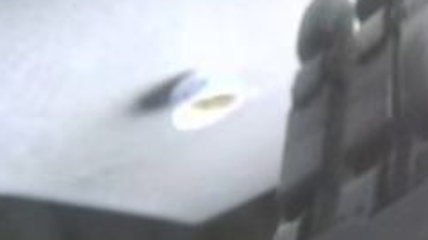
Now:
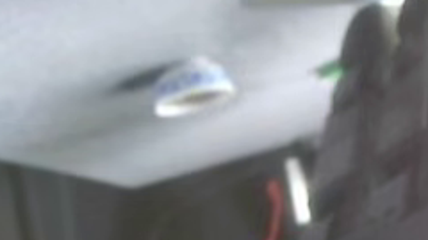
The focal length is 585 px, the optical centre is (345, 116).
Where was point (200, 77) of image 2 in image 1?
[207, 82]
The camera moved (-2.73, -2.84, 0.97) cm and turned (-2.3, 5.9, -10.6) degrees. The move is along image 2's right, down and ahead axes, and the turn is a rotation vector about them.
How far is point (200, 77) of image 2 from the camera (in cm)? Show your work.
In image 1: (207, 82)
Lens distortion: small
With the camera's turn undone = (207, 82) rotated by (2.3, -5.9, 10.6) degrees = (152, 26)
Shift in y = 26 − 77 = -51 px
Pixels from centre = 26 − 116 = -90 px
Depth = (focal length × move down − pixels from centre × move ahead) / shift = (585 × (-2.84) − (-90) × 0.97) / (-51) = (-1661.4 − (-87.3)) / (-51) = -1574.1 / (-51) = 30.9 cm
